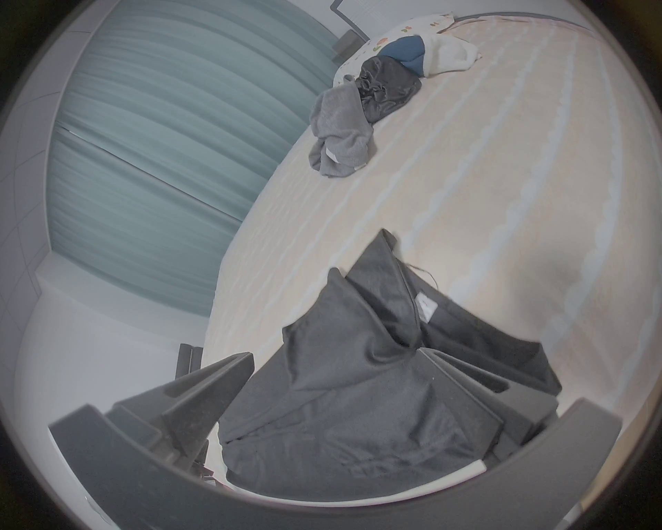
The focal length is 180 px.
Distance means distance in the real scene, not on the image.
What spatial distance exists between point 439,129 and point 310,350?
1.146 feet

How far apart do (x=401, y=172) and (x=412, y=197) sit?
0.180ft

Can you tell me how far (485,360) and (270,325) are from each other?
0.330 m

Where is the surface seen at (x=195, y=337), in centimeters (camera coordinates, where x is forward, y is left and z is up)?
(186.8, 175.2, -93.6)

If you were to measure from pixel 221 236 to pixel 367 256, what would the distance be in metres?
1.737

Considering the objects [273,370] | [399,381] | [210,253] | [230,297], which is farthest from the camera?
[210,253]

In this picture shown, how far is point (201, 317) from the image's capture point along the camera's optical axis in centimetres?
210.5

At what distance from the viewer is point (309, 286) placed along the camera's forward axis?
280 millimetres

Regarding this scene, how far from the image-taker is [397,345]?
0.130 meters

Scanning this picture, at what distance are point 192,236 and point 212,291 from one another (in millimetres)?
770

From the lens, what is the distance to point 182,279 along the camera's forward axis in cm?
167.2

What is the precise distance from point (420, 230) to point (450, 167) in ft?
0.286

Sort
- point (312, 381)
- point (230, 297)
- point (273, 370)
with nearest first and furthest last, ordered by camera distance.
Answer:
1. point (312, 381)
2. point (273, 370)
3. point (230, 297)

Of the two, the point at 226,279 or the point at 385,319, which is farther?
the point at 226,279

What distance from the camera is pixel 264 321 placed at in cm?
35.4

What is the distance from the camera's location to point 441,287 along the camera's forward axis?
0.141 m

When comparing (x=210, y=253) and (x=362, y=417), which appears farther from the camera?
(x=210, y=253)

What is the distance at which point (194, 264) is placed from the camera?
1613mm

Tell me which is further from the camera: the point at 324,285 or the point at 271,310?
the point at 271,310

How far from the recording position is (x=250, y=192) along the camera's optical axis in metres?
1.369

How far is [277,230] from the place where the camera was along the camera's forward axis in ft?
1.632

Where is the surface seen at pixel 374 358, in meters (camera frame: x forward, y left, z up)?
(0.143, -0.038, -0.081)

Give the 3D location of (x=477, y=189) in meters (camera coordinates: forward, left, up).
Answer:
(0.136, -0.145, 0.074)
